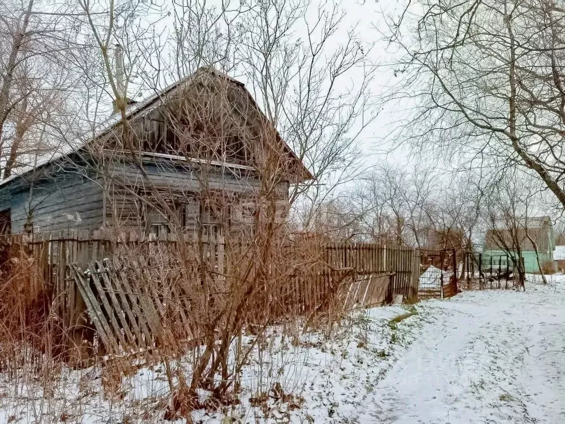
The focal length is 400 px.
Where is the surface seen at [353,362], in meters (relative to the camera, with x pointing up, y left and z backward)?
(-2.06, -0.98, -5.55)

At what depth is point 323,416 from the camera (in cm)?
402

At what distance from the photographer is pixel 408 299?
448 inches

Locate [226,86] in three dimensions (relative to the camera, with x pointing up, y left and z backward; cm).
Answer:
(122, 54, -391)

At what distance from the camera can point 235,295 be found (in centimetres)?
350

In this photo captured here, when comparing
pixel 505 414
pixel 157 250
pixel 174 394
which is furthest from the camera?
pixel 157 250

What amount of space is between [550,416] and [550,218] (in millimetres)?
10587

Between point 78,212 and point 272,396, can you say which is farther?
point 78,212

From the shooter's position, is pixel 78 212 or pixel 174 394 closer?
pixel 174 394

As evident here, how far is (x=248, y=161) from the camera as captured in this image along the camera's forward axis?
13.5 ft

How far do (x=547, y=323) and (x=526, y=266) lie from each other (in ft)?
89.1

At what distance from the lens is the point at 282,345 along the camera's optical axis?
15.8ft

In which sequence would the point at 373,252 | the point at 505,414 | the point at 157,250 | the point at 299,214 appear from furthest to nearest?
1. the point at 373,252
2. the point at 299,214
3. the point at 157,250
4. the point at 505,414

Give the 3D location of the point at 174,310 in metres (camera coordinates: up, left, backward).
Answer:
(-1.02, 1.11, -4.18)

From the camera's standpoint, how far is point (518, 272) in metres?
20.5

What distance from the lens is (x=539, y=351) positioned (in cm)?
650

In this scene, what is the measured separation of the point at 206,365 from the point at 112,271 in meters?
1.72

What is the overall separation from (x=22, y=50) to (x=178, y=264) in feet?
28.6

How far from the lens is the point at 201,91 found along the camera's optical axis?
12.8ft

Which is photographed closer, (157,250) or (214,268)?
(214,268)

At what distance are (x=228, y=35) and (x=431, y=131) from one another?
16.2ft

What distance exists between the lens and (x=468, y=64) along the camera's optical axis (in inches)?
235

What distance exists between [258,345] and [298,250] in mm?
1105
